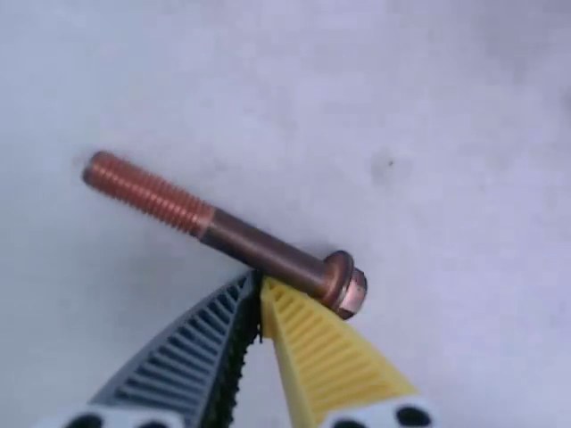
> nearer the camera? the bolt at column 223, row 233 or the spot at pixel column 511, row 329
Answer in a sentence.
The bolt at column 223, row 233 and the spot at pixel column 511, row 329 differ in depth, and the closer of them is the bolt at column 223, row 233.
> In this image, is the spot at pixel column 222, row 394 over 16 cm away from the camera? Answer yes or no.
no
